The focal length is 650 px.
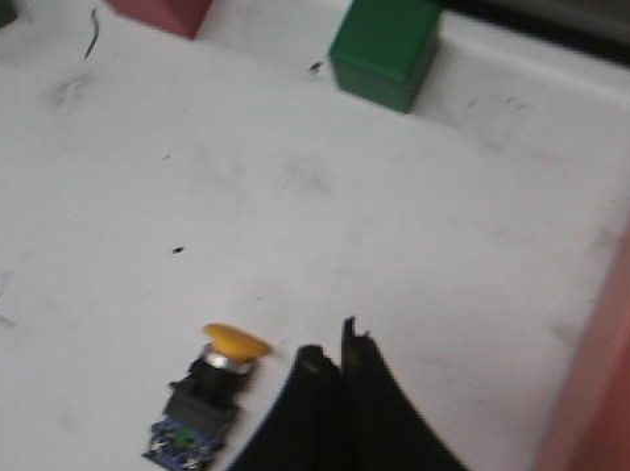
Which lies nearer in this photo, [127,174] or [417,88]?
[417,88]

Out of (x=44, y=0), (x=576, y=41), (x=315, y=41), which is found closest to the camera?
(x=576, y=41)

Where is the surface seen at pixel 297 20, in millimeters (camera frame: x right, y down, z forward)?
(-11, -137, 410)

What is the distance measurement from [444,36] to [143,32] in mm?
195

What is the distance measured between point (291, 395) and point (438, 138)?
31.1cm

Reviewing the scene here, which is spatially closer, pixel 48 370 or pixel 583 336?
pixel 583 336

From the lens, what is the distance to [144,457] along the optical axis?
15.13 inches

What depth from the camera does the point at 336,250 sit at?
38.5cm

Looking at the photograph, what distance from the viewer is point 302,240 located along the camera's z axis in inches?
15.32

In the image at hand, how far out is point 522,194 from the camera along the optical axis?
372mm

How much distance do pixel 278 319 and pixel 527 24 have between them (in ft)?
0.752

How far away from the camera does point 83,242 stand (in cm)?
40.9

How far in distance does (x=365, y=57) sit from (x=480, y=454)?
0.223m

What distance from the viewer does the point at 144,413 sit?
38.8 centimetres

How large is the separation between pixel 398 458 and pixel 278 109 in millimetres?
344

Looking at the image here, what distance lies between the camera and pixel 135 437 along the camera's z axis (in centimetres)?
38.6

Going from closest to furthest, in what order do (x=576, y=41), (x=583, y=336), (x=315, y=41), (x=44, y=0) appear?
(x=583, y=336) → (x=576, y=41) → (x=315, y=41) → (x=44, y=0)

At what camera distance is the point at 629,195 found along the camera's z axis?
361mm

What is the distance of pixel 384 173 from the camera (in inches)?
15.22

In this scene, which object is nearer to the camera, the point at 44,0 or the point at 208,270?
the point at 208,270

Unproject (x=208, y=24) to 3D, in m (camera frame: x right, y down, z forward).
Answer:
(-0.069, -0.137, 0.420)

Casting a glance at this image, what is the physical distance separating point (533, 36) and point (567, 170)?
8.4 centimetres

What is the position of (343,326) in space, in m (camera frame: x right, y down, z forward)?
(0.016, 0.051, 0.364)
